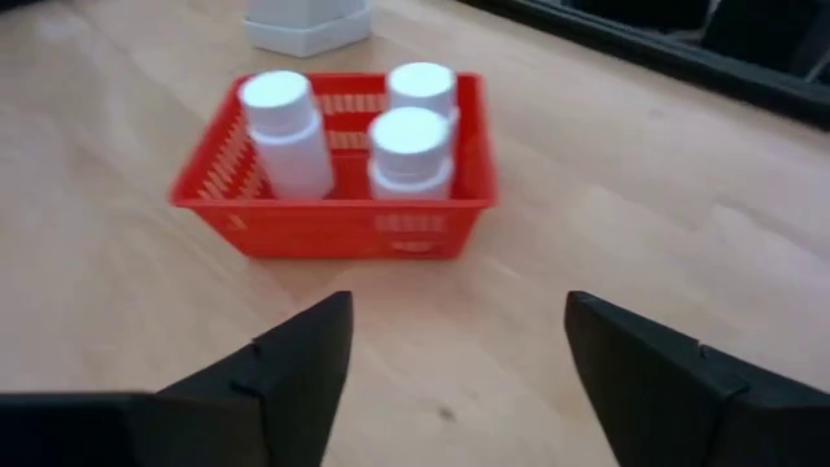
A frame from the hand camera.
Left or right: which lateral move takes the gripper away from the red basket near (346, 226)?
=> right
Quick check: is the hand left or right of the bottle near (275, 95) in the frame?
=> right
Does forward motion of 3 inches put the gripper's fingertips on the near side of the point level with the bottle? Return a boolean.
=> true
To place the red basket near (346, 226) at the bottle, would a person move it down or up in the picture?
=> up
